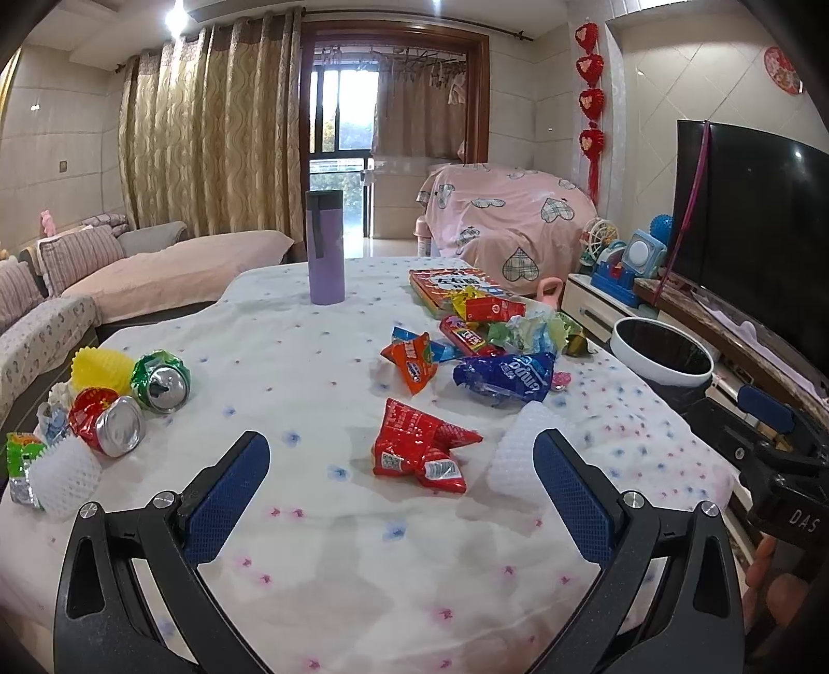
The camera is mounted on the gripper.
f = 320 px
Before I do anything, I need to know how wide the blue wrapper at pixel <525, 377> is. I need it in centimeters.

About 4.4 cm.

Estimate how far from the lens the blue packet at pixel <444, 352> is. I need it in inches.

About 15.9 in.

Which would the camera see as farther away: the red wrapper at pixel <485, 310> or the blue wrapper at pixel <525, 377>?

The red wrapper.

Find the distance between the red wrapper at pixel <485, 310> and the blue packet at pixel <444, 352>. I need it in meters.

About 0.076 m.

